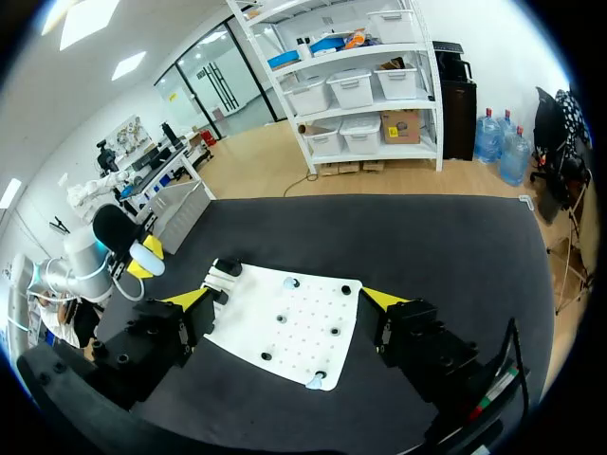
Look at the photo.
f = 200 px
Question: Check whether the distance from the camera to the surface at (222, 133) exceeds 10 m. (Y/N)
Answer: N

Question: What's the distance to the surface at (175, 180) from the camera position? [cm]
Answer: 351.5 cm

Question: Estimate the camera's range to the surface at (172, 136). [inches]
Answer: 115.9 in

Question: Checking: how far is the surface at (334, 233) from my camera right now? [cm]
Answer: 34.8 cm

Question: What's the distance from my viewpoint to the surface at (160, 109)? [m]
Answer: 3.523 m

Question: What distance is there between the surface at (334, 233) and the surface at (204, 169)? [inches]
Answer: 136.0 in

